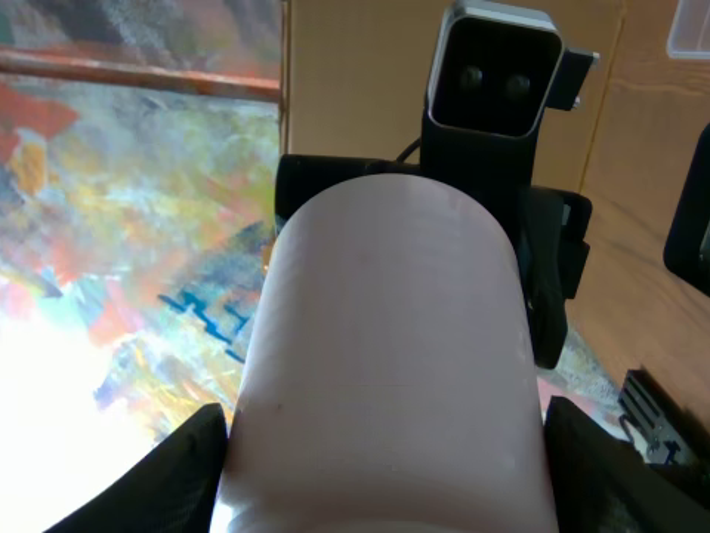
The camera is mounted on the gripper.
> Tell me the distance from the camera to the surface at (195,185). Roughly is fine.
99 cm
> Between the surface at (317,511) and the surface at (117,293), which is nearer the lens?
The surface at (317,511)
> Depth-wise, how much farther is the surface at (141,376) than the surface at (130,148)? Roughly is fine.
21 cm
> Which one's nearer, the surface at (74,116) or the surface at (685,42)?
The surface at (685,42)
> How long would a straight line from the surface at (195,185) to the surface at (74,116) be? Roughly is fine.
25 cm
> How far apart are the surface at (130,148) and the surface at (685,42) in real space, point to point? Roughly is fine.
93 cm
